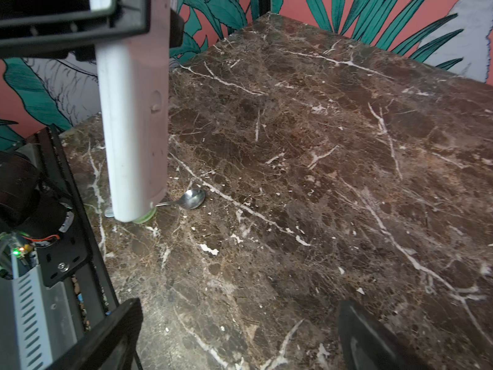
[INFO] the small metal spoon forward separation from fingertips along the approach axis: 235 millimeters
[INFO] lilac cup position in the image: Not visible
